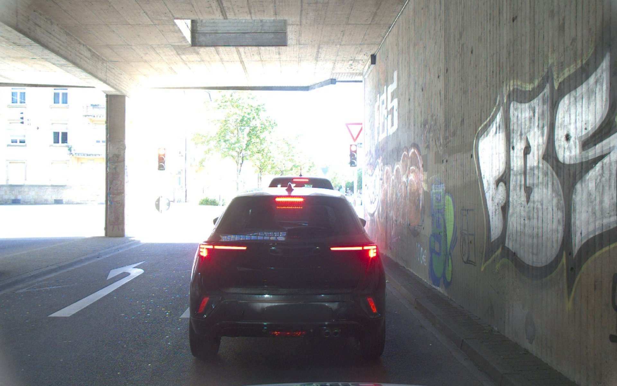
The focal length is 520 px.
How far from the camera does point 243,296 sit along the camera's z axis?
4.24 meters

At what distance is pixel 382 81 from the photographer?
12.7 m

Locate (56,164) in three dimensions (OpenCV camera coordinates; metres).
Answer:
(-23.32, -2.17, 47.01)

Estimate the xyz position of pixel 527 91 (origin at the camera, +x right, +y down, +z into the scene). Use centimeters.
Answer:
(205, -89, 497)

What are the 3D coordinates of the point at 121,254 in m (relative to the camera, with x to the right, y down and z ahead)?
(-4.46, 1.44, 12.06)

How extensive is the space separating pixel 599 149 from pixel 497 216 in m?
1.88

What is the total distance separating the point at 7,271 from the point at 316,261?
6997 mm

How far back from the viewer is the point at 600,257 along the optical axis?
3747 millimetres

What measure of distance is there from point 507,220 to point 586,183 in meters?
1.54

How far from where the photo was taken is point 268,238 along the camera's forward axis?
4.36 m

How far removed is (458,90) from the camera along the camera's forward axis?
23.0 feet

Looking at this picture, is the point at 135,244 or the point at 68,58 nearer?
the point at 68,58

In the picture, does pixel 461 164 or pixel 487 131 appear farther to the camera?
pixel 461 164

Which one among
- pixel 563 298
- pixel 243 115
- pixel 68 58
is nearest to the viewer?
pixel 563 298

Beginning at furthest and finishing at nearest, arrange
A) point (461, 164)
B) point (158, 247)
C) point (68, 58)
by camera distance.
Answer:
point (158, 247)
point (68, 58)
point (461, 164)

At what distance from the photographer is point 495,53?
5725 mm

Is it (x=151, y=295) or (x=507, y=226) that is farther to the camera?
(x=151, y=295)

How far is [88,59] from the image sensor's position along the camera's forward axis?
12.5 m

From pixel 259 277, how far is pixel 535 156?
2704mm

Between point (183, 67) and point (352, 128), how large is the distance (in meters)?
7.29

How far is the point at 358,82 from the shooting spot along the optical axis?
16.7 m

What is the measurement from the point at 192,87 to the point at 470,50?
12.6 meters

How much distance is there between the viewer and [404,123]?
10.3m
